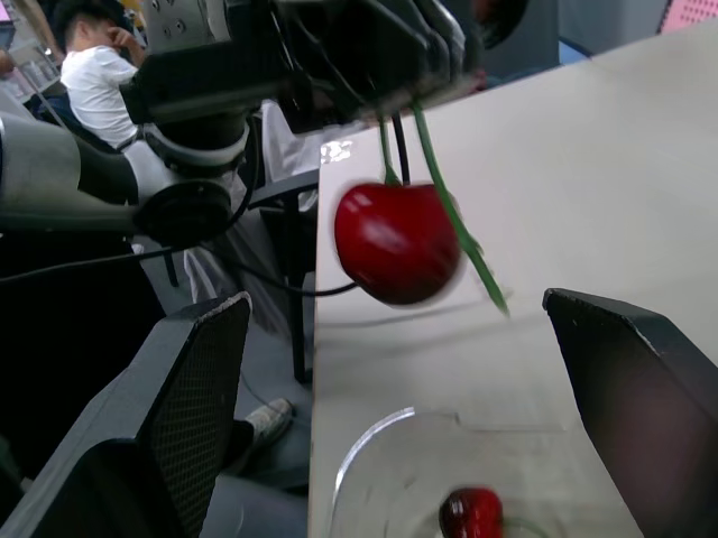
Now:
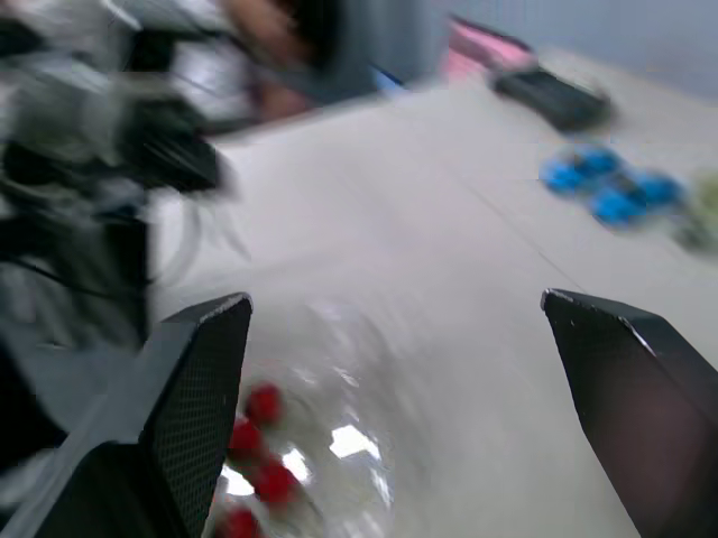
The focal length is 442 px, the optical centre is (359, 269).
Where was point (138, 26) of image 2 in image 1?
out of view
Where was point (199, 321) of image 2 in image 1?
on the gripper
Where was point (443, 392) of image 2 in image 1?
out of view
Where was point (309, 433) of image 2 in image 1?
out of view
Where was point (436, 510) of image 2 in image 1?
out of view
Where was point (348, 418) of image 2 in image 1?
out of view
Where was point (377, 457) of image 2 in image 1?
out of view
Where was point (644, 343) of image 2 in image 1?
on the gripper
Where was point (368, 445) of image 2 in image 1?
out of view
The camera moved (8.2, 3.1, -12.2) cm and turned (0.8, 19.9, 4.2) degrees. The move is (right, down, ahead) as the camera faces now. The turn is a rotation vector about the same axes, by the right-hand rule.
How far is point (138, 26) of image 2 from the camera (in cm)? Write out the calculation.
Match in image 1: out of view, so can't triangulate
Estimated depth: about 25.9 cm
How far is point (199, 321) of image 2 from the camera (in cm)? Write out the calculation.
Match in image 1: it moves with the camera, so can't triangulate
Estimated depth: about 7.3 cm
